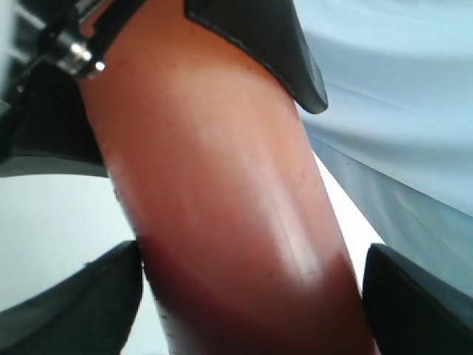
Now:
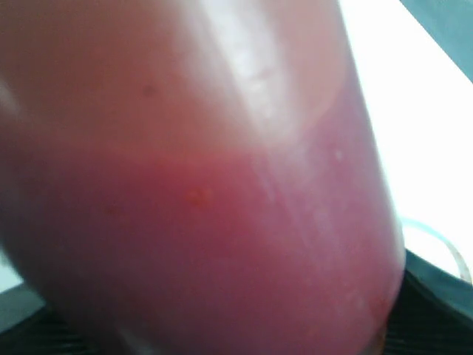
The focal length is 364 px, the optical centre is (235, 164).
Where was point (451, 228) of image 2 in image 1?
out of view
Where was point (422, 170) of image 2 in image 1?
out of view
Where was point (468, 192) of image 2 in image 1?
out of view
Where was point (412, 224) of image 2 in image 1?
out of view
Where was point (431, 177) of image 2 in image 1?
out of view
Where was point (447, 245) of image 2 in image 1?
out of view
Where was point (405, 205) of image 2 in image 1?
out of view
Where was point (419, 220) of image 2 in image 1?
out of view
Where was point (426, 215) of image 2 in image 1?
out of view
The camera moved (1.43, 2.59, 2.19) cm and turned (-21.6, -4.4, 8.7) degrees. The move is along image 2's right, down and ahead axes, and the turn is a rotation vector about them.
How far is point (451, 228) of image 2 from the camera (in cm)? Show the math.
Match in image 1: out of view, so can't triangulate
Estimated depth ~ 35.8 cm
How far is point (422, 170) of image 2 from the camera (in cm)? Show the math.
Match in image 1: out of view, so can't triangulate
Estimated depth ~ 37.8 cm
